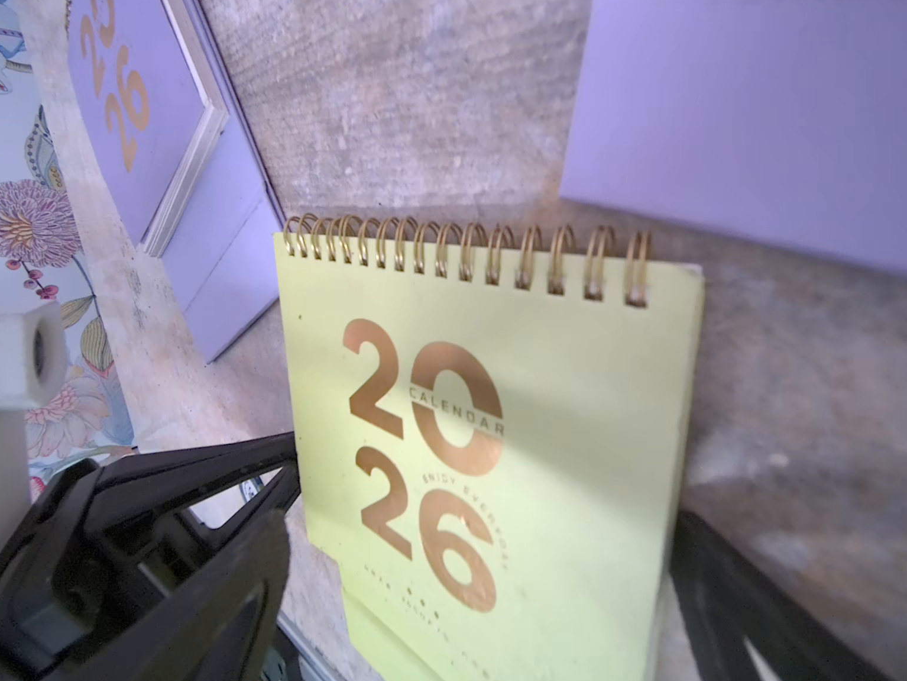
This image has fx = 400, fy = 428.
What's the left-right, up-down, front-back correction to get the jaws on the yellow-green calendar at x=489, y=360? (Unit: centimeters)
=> Right: 0.1 cm, up: 3.5 cm and forward: 2.0 cm
